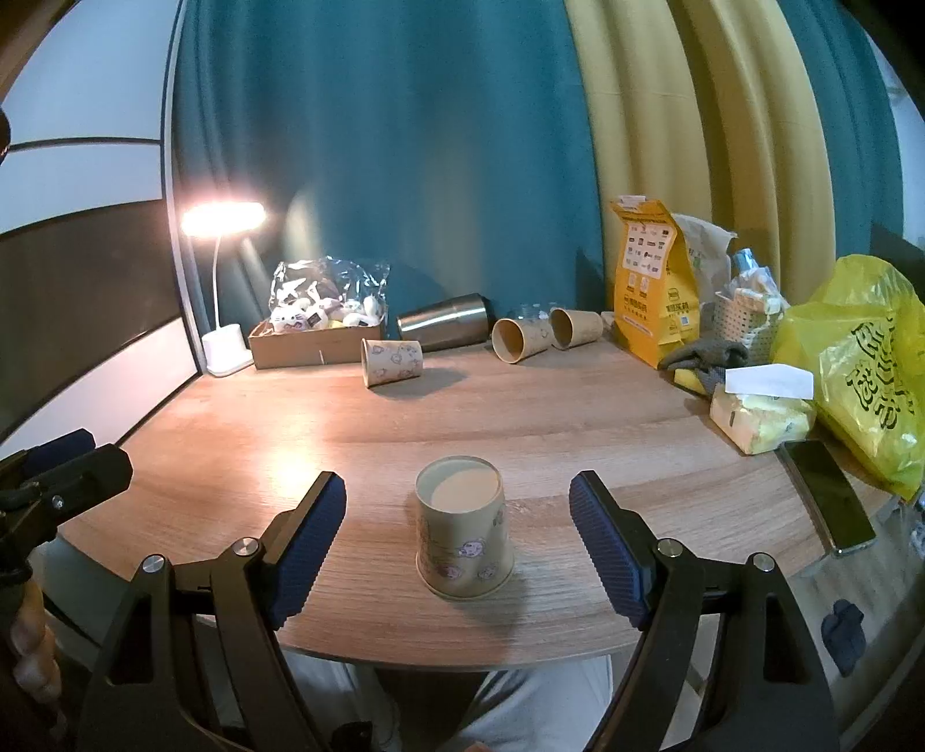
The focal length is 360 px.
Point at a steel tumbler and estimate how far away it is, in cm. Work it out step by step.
Location: (444, 330)
Edge pixels: (399, 335), (493, 314)
Apparent size = sqrt((493 - 399)^2 + (335 - 314)^2) = 96 px
True size: about 16.5 cm
Distance from the camera = focal length * true size / apparent size = 360 * 16.5 / 96 = 61.9 cm
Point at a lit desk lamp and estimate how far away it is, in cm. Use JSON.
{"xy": [223, 347], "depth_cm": 58.7}
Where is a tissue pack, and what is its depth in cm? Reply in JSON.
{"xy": [763, 420], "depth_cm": 27.1}
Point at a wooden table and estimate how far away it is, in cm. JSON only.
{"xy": [521, 405], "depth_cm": 43.6}
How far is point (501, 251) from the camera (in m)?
0.64
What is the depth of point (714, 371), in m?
0.38
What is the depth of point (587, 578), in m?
0.21
